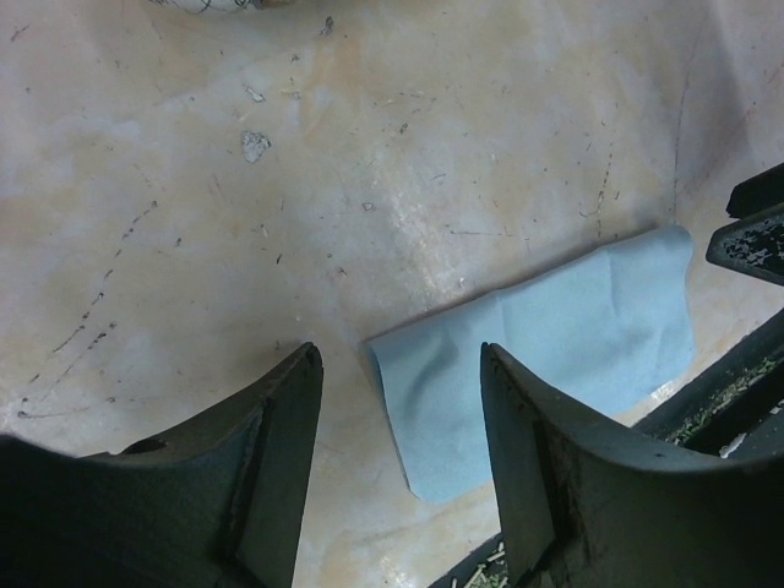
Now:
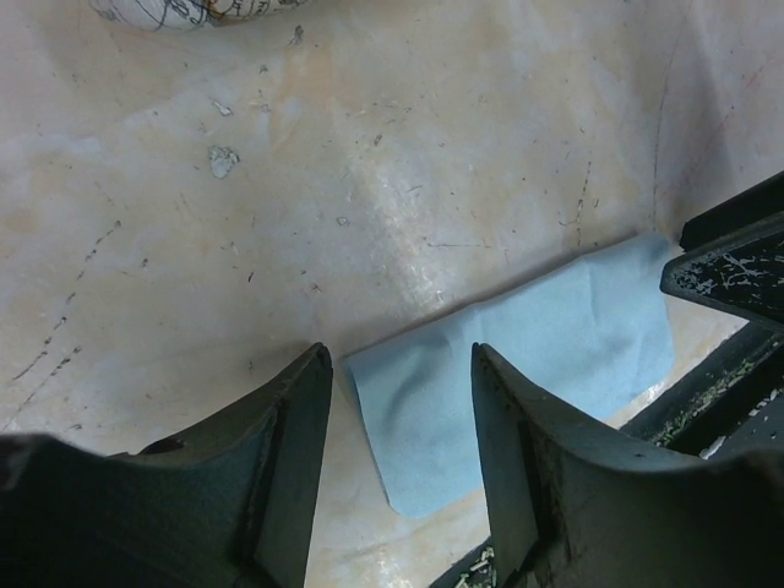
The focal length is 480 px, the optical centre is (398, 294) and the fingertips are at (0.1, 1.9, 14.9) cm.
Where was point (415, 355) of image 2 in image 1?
[437, 340]
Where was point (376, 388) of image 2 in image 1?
[398, 372]
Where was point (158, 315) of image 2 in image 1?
[190, 293]
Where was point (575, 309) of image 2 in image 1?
[595, 299]
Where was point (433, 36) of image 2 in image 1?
[458, 28]
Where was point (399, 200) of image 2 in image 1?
[423, 187]
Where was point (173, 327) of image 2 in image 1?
[204, 306]
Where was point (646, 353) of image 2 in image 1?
[665, 346]
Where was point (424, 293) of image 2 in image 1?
[446, 279]
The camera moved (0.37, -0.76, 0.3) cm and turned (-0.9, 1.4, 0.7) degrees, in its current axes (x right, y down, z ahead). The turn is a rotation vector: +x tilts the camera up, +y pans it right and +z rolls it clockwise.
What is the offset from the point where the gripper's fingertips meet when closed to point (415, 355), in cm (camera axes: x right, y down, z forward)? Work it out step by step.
Match in image 1: (437, 340)
Lens distortion: small
With the camera's turn undone = (437, 340) rotated by (0.9, -1.4, -0.7) degrees = (426, 332)
Parallax in y = 332 - 355 = -23 px
Pixels from centre = 332 - 294 = 38 px
Depth = (focal length · move down - pixels from centre · move ahead) / parallax = (480 · (-0.76) - 38 · 0.3) / (-23) = (-364.8 - 11.4) / (-23) = -376.2 / (-23) = 16.4 cm
Right of the camera = (x - centre x) · depth / focal length = (415 - 398) · 16.4 / 480 = 0.6 cm
Down from the camera = (y - centre y) · depth / focal length = (355 - 294) · 16.4 / 480 = 2.1 cm
From the fingertips = (right, down, depth) - fingertips = (0.6, 2.1, 16.4) - (0.1, 1.9, 14.9) = (0.5, 0.2, 1.5) cm
Between the fingers? maybe
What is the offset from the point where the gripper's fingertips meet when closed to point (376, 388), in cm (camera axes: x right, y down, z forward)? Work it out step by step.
Match in image 1: (398, 372)
Lens distortion: small
With the camera's turn undone = (398, 372) rotated by (0.9, -1.4, -0.7) degrees = (387, 364)
Parallax in y = 364 - 388 = -24 px
Pixels from centre = 364 - 294 = 70 px
Depth = (focal length · move down - pixels from centre · move ahead) / parallax = (480 · (-0.76) - 70 · 0.3) / (-24) = (-364.8 - 21) / (-24) = -385.8 / (-24) = 16.1 cm
Right of the camera = (x - centre x) · depth / focal length = (376 - 398) · 16.1 / 480 = -0.7 cm
Down from the camera = (y - centre y) · depth / focal length = (388 - 294) · 16.1 / 480 = 3.2 cm
From the fingertips = (right, down, depth) - fingertips = (-0.7, 3.2, 16.1) - (0.1, 1.9, 14.9) = (-0.8, 1.3, 1.2) cm
Between the fingers? maybe
